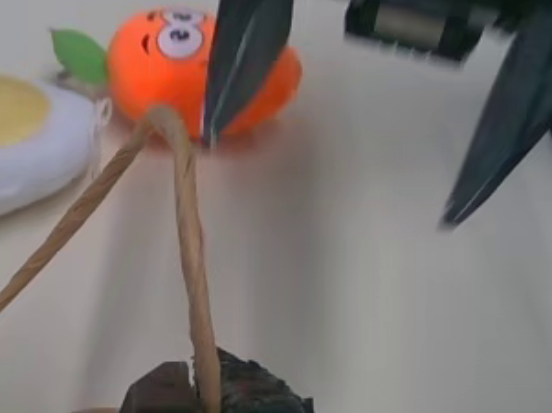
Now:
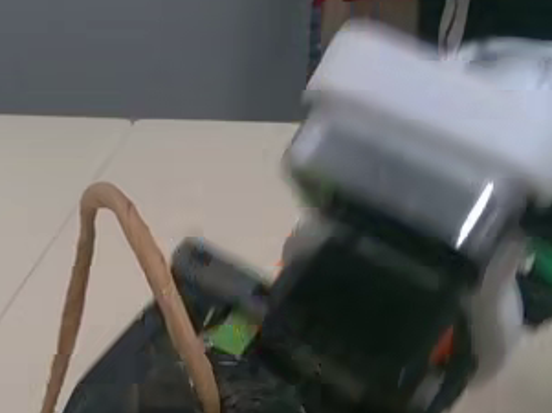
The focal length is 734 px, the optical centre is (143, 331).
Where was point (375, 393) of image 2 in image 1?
moved
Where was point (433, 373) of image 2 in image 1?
moved
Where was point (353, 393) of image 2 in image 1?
moved
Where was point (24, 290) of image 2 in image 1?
out of view
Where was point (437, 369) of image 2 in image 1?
moved
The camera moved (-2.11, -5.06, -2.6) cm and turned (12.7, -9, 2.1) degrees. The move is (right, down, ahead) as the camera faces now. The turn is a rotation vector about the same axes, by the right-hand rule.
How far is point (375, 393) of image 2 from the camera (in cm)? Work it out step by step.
Match in image 1: it moved, so can't triangulate
Depth by eye ≈ 14.3 cm
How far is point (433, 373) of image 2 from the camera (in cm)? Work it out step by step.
Match in image 1: it moved, so can't triangulate
Depth by eye ≈ 15.0 cm
